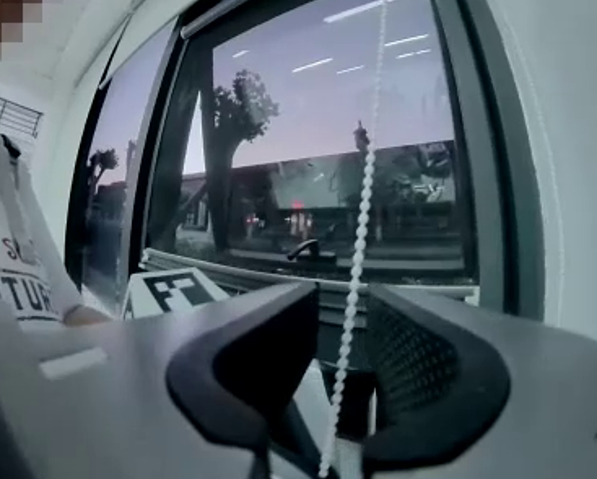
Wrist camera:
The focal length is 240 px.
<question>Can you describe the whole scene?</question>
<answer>A gripper with two dark, curved fingers points toward a dark-framed window, with a white beaded chain hanging in front of it. Outside are trees and a low building under a purplish sky, and ceiling lights reflect in the glass. At the left edge is part of a person in a light top with dark lettering.</answer>
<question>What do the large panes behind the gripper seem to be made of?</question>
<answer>Clear glass</answer>
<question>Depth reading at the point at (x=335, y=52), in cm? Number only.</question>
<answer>38.7</answer>
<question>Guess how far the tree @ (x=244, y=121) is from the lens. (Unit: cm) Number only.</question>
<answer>52.5</answer>
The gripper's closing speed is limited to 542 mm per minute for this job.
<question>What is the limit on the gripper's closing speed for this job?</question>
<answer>The gripper's closing speed is limited to 542 mm per minute.</answer>
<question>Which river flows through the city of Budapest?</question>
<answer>The Danube flows through Budapest.</answer>
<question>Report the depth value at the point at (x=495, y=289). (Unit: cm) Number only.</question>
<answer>24.8</answer>
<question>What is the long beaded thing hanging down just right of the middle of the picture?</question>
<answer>A beaded pull chain</answer>
